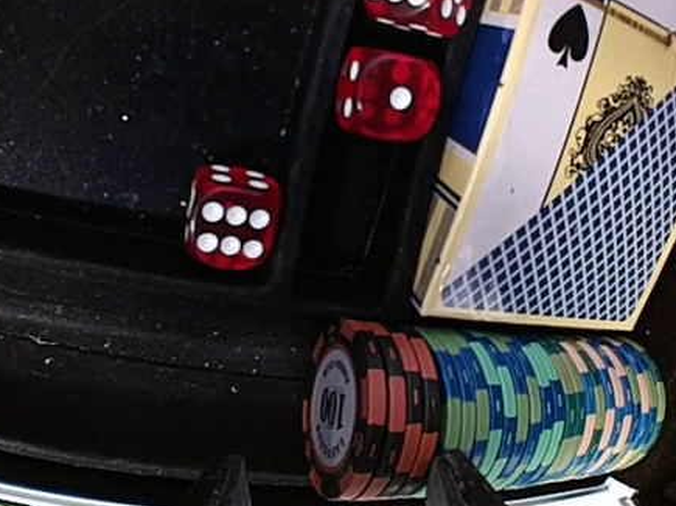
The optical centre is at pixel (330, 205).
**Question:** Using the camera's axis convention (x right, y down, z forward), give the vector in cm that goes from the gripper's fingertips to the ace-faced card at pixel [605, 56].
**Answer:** (5.1, -8.1, -0.4)

